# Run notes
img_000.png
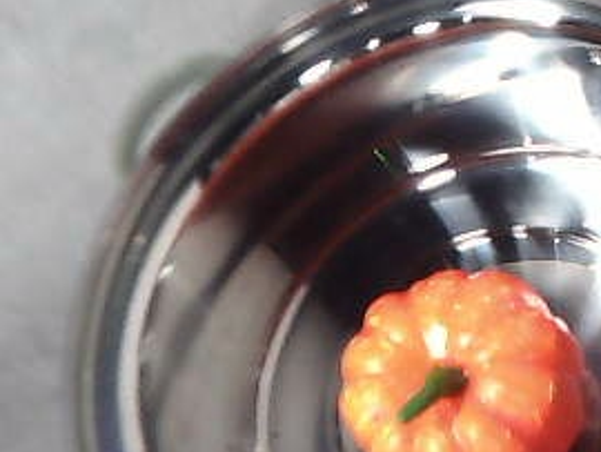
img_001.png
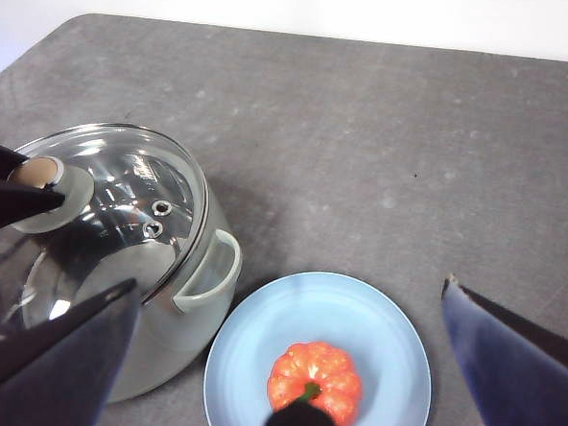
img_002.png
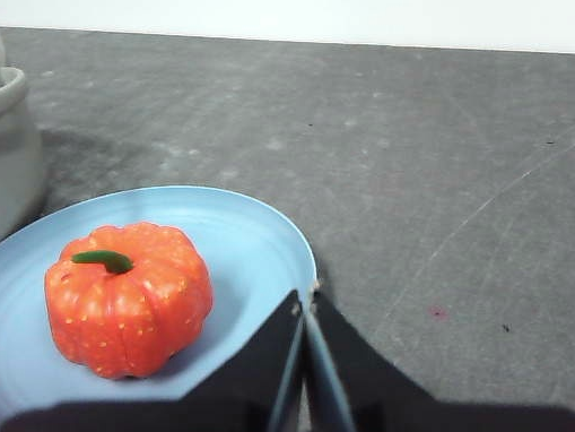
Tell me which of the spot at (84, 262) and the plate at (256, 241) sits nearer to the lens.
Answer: The spot at (84, 262) is nearer.
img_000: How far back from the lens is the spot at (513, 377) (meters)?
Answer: 0.295 m or so.
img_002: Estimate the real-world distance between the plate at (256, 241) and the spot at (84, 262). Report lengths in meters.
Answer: About 0.126 m, straight-line.
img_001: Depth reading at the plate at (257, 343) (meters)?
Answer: The plate at (257, 343) sits about 0.430 m away.
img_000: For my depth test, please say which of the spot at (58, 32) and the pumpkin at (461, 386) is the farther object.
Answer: The farther one is the spot at (58, 32).
